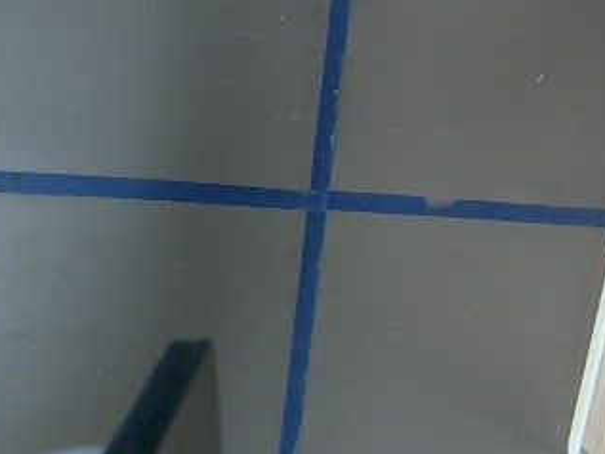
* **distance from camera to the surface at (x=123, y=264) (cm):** 43.8
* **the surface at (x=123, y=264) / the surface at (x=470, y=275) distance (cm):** 17.0
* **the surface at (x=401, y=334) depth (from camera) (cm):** 45.8
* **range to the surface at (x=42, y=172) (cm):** 42.5
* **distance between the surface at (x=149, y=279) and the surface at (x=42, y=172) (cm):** 6.9
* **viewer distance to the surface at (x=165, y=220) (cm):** 43.4
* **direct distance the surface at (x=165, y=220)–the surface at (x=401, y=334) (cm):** 13.1
